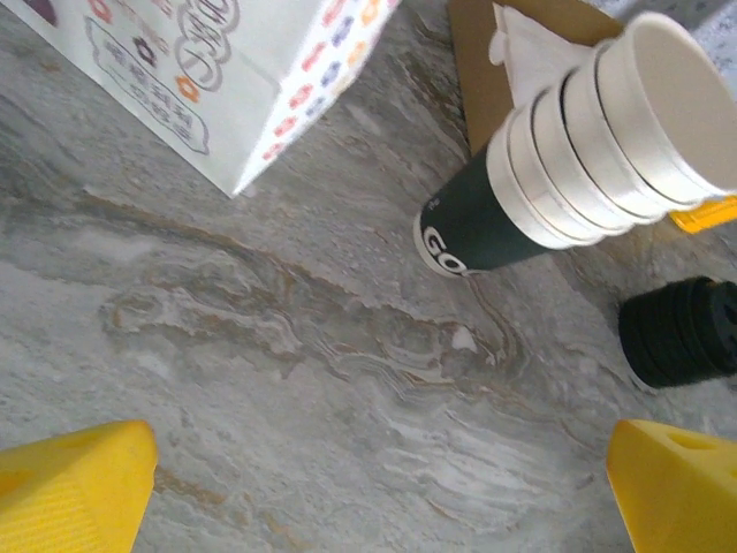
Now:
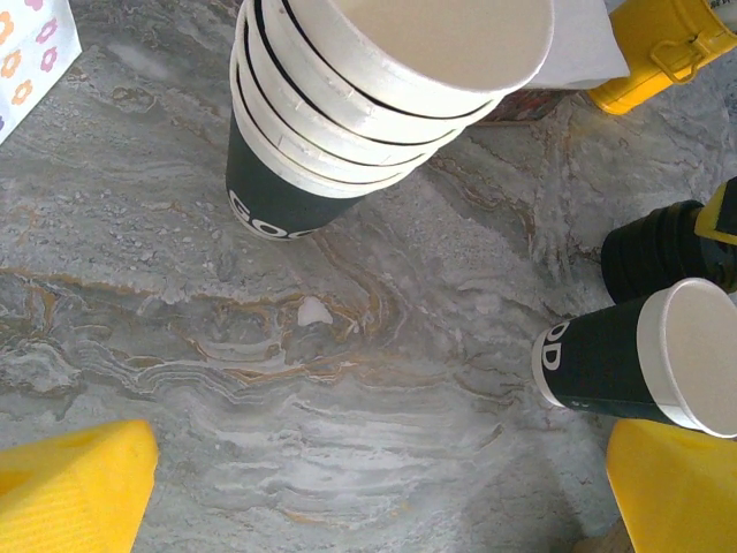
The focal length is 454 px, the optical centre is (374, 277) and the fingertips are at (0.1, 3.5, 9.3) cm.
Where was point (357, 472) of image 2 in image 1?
[485, 484]
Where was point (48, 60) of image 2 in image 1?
[312, 107]
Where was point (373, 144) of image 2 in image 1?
[619, 211]
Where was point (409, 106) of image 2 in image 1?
[667, 190]
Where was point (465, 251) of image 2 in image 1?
[573, 318]
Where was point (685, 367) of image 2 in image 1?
out of view
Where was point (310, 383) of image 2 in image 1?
[457, 397]
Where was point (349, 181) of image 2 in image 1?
[570, 235]
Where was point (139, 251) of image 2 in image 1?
[350, 261]
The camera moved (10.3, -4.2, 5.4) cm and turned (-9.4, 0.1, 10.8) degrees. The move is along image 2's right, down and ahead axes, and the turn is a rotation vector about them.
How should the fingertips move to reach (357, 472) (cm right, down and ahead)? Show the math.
Match in image 1: (485, 484)
Lens distortion: small
Corrected for the turn = (485, 484) rotated by (9.4, -0.1, -10.8) degrees = (506, 377)
Disparity in x = 506 - 357 = 149 px
Pixels from centre = 506 - 374 = 132 px
Depth = (focal length × move right - pixels from centre × move ahead) / disparity = (454 × 10.3 - 132 × 5.4) / 149 = (4676.2 - 712.8) / 149 = 3963.4 / 149 = 26.6 cm
Right of the camera ≈ -1.0 cm
Down from the camera ≈ 11.6 cm
From the fingertips = (right, down, depth) - fingertips = (-1.0, 11.6, 26.6) - (0.1, 3.5, 9.3) = (-1.1, 8.1, 17.3) cm
Between the fingers? no
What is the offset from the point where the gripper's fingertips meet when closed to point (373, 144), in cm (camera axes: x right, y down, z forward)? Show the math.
Match in image 1: (619, 211)
Lens distortion: small
Corrected for the turn = (619, 211) rotated by (9.4, -0.1, -10.8) degrees = (605, 85)
Disparity in x = 605 - 373 = 232 px
Pixels from centre = 605 - 374 = 231 px
Depth = (focal length × move right - pixels from centre × move ahead) / disparity = (454 × 10.3 - 231 × 5.4) / 232 = (4676.2 - 1247.4) / 232 = 3428.8 / 232 = 14.8 cm
Right of the camera = (x - centre x) × depth / focal length = (373 - 374) × 14.8 / 454 = 0.0 cm
Down from the camera = (y - centre y) × depth / focal length = (144 - 277) × 14.8 / 454 = -4.3 cm
From the fingertips = (right, down, depth) - fingertips = (0.0, -4.3, 14.8) - (0.1, 3.5, 9.3) = (-0.1, -7.8, 5.5) cm
Between the fingers? no
